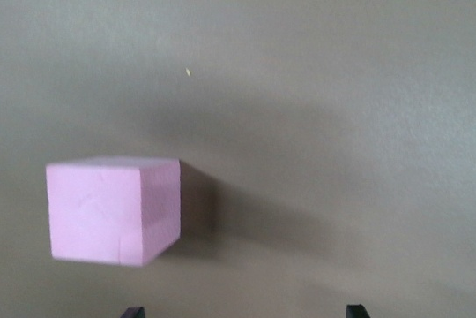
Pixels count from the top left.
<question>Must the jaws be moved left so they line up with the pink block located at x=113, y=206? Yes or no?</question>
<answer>yes</answer>
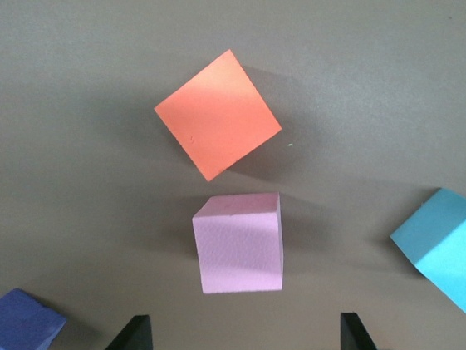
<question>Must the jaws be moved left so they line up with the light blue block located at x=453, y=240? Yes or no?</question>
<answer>no</answer>
